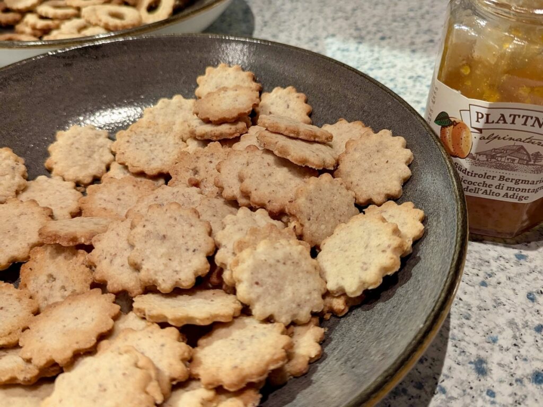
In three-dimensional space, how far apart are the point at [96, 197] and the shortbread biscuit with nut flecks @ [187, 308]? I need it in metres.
0.110
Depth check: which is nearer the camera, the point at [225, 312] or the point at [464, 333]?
point at [225, 312]
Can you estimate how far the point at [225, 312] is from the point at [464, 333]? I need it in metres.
0.132
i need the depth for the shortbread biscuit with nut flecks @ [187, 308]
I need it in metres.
0.335
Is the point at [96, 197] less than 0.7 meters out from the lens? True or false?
True.
